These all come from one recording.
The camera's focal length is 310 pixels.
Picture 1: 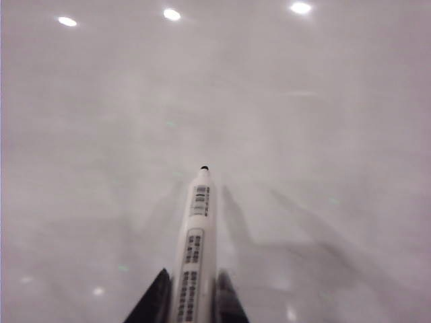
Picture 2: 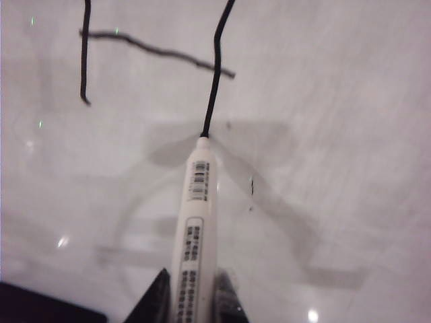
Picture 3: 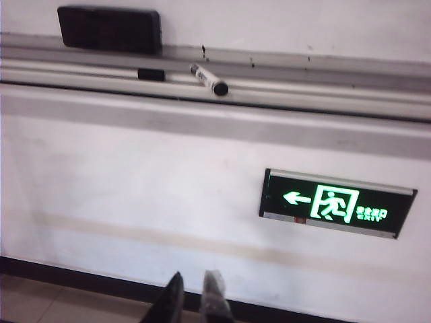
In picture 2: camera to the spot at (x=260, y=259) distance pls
206mm
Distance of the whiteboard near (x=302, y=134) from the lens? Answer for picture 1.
205mm
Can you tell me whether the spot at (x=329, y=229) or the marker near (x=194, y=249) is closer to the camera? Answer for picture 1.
the marker near (x=194, y=249)
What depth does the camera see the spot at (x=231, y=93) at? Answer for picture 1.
213mm
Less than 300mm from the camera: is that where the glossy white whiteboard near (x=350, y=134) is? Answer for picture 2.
yes
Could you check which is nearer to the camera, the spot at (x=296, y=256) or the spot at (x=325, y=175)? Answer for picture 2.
the spot at (x=325, y=175)
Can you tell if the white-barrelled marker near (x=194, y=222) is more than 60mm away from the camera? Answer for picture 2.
yes
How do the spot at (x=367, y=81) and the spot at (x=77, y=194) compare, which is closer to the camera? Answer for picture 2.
the spot at (x=367, y=81)
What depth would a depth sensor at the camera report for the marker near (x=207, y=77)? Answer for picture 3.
340mm
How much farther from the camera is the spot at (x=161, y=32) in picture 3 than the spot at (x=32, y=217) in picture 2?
175mm
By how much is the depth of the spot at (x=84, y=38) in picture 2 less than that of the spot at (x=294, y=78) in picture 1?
52mm
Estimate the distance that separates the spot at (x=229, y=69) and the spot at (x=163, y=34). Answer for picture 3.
95mm
